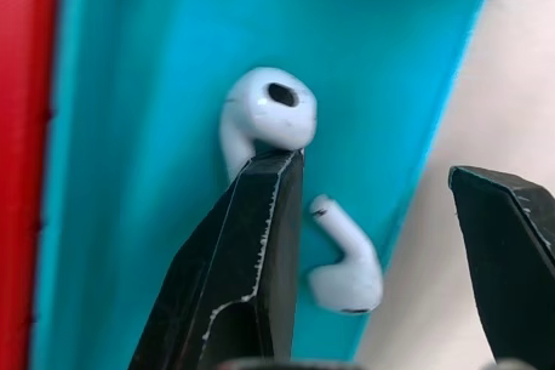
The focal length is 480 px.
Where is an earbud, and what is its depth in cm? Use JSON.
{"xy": [345, 286], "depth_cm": 10.5}
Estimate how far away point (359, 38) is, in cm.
9.6
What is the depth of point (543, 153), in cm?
12.1
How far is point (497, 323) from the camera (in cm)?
8.2
